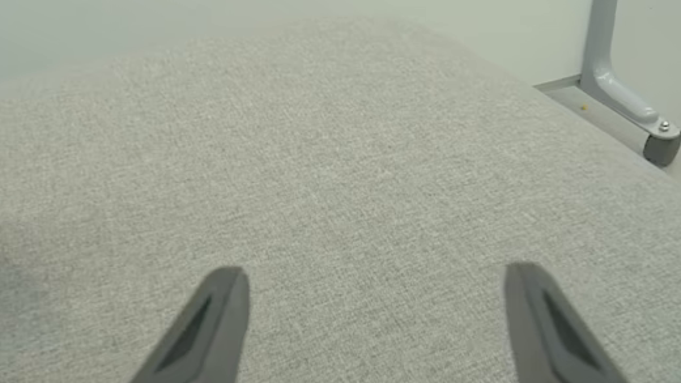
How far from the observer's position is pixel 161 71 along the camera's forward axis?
0.449m

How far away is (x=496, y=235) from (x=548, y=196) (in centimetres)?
4.3

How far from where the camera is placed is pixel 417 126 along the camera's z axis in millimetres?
367

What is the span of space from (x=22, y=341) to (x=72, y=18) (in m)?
0.597

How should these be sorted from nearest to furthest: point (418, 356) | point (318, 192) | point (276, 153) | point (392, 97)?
1. point (418, 356)
2. point (318, 192)
3. point (276, 153)
4. point (392, 97)

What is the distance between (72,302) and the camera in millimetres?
257

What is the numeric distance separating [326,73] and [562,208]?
7.54 inches

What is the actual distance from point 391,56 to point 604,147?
16.8 centimetres

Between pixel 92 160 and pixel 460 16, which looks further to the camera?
pixel 460 16

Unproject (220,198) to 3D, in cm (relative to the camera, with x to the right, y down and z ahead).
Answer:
(-5.8, 0.3, 31.1)

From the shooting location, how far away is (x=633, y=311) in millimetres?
248

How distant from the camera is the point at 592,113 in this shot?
3.671ft

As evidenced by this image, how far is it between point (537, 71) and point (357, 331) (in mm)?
890

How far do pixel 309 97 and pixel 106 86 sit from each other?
14.0 centimetres

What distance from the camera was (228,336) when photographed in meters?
0.094

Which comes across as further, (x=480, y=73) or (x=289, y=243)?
(x=480, y=73)

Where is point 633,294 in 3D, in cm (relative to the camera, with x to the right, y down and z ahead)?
(11.9, 4.2, 25.6)

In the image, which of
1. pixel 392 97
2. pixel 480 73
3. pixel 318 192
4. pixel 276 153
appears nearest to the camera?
pixel 318 192

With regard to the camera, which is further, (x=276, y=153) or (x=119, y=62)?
(x=119, y=62)

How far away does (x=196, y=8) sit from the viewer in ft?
2.607

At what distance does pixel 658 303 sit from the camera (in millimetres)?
252

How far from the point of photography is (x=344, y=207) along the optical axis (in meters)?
0.304

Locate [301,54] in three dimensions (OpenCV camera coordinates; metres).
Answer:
(-0.027, -0.096, 0.461)
